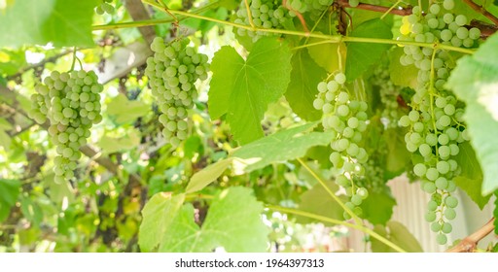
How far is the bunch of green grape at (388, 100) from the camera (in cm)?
139.7
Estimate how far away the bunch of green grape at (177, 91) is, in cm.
88.2
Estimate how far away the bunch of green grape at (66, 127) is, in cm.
87.8
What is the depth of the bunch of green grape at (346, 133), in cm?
65.8
